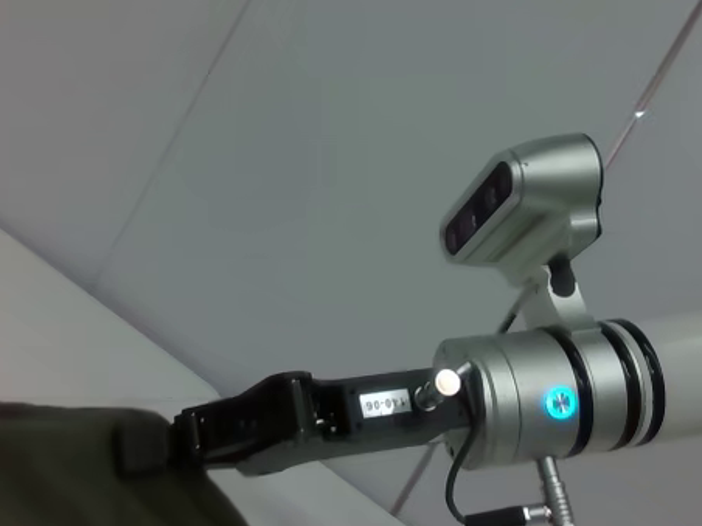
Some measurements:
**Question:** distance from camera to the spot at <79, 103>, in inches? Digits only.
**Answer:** 39.2

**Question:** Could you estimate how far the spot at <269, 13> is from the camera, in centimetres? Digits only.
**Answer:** 93.9

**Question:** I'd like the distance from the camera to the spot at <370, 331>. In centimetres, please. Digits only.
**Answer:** 86.9

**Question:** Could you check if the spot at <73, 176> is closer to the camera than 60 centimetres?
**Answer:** nope

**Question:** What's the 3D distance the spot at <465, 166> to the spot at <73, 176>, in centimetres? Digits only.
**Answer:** 41.7

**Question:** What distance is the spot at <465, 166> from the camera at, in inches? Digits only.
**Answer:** 33.7

